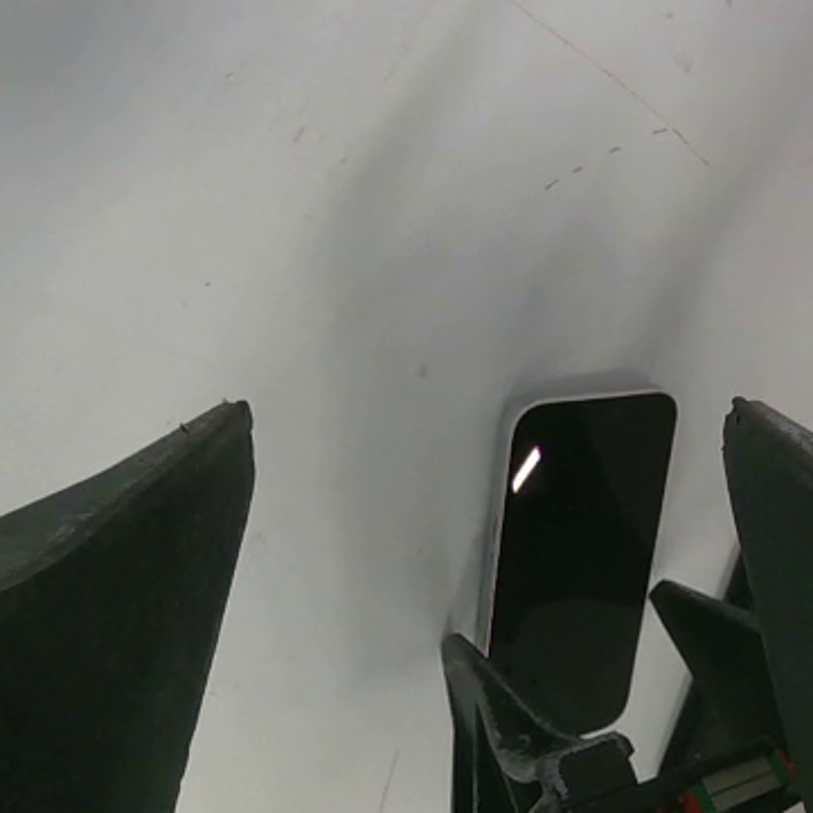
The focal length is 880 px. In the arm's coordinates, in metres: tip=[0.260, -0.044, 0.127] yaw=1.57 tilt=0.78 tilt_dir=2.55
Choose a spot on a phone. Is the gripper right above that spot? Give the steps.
Phone: pixel (588, 458)
Where the gripper would land: (290, 290)
Offset right in the image: about 0.102 m
Offset up in the image: about -0.074 m
Image right, in the arm's axes = (cos(yaw), sin(yaw)) = (cos(1.57), sin(1.57)) = (0.001, 1.000)
Image up, in the arm's axes = (-sin(yaw), cos(yaw)) = (-1.000, 0.001)
Move = offset right * image right + offset up * image up = 0.102 * (0.001, 1.000) + (-0.074) * (-1.000, 0.001) = (0.074, 0.102) m
Goal = tip + move = (0.260, -0.044) + (0.074, 0.102) = (0.334, 0.058) m
Length of the move = sqrt(0.074^2 + 0.102^2) = 0.126 m
Lined up (within 0.02 m)? 0.126 >= 0.02, so no
